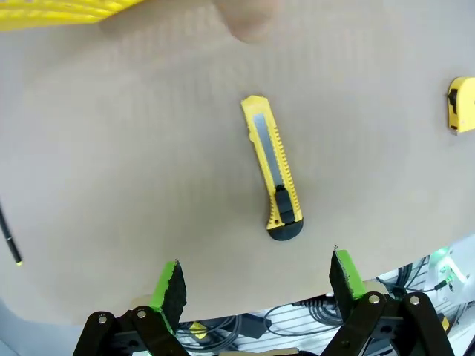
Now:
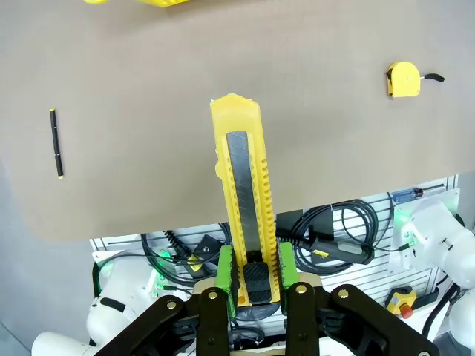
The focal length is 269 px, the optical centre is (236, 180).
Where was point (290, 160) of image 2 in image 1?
[315, 238]
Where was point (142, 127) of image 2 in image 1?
[94, 208]
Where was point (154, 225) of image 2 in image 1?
hidden
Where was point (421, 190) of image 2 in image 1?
hidden
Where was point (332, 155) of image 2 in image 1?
[375, 222]
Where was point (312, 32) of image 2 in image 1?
[341, 35]
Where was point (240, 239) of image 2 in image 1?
moved
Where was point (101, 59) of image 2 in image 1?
[24, 115]
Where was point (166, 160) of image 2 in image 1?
[136, 251]
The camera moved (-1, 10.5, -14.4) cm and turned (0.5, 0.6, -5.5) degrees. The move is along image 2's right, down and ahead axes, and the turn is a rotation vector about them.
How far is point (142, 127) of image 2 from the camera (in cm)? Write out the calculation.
In image 1: (94, 208)
Lens distortion: too large to triangulate
Depth by eye ≈ 40.9 cm
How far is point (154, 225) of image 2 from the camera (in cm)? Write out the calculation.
In image 1: hidden, so can't triangulate
Depth by eye ≈ 47.2 cm
